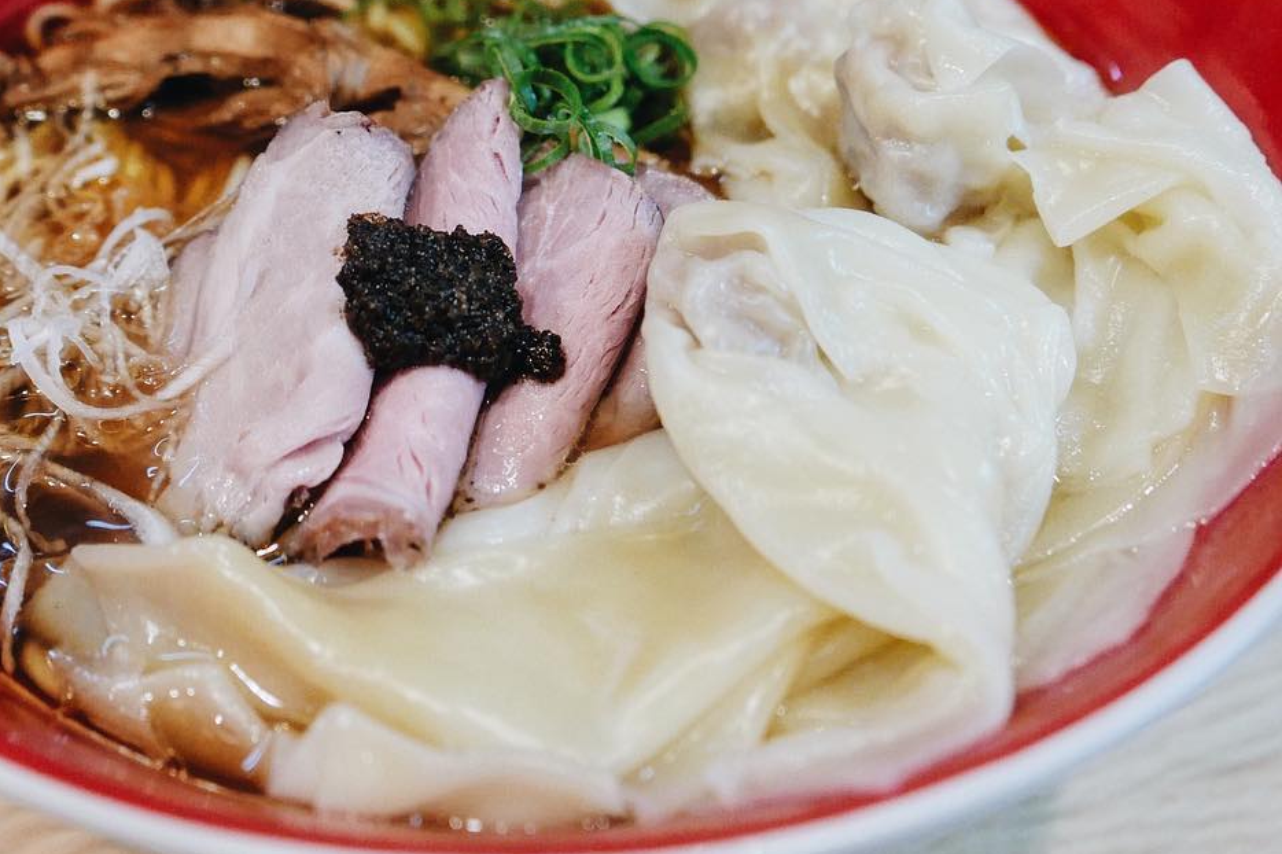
Q1. Distance of the pink sliced meat @ (424,397) from the lens? Round it.
A1. 25 centimetres.

Q2. How far are the pink sliced meat @ (424,397) and the chopped green onion @ (553,63) from each other? Round it.
A2. 8 centimetres.

Q3. Could you estimate how far the chopped green onion @ (553,63) is from the camera? Round it.
A3. 31 centimetres.

